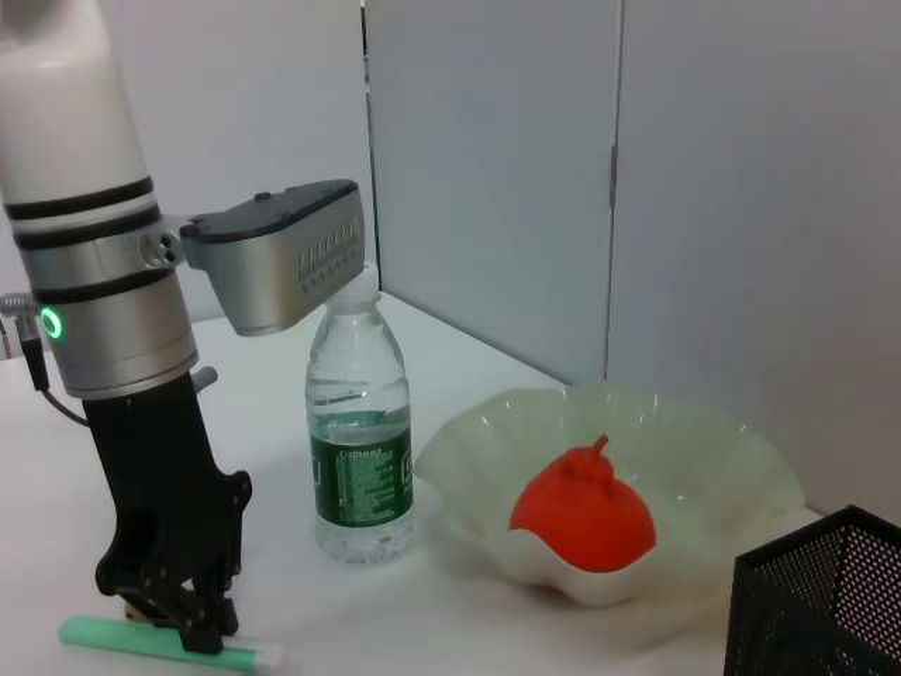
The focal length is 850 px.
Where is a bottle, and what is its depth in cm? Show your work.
Position in the image: (358, 438)
Endpoints: (308, 418), (410, 409)
Span in pixels = √((410 − 308)² + (418 − 409)²) = 102 px
Actual span ≈ 5.9 cm
Depth = focal length × actual span ÷ span in pixels = 850 × 5.9 ÷ 102 = 49.2 cm
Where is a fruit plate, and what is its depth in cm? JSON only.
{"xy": [732, 449], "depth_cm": 54.0}
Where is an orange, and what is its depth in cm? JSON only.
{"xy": [583, 513], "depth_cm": 46.2}
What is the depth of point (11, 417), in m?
0.710
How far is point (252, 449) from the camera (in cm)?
65.1
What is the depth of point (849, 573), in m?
0.369
